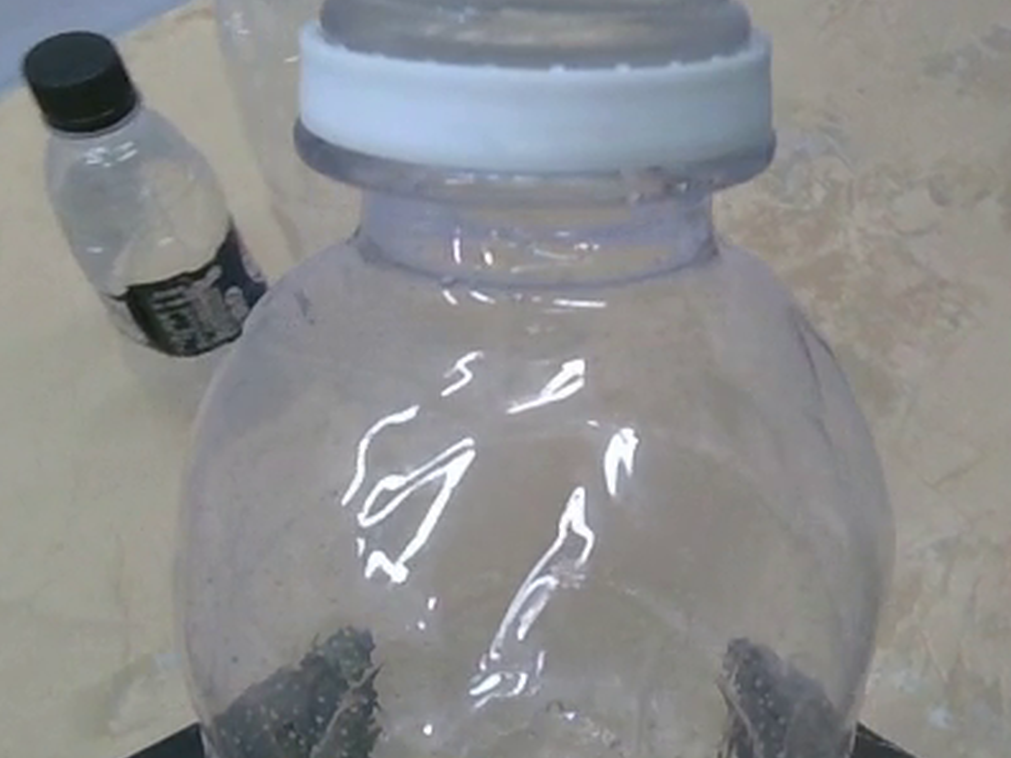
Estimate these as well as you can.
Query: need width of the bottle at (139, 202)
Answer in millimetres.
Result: 53 millimetres
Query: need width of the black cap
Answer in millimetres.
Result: 28 millimetres
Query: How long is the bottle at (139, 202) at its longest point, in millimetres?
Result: 116 millimetres
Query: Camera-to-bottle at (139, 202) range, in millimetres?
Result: 334 millimetres
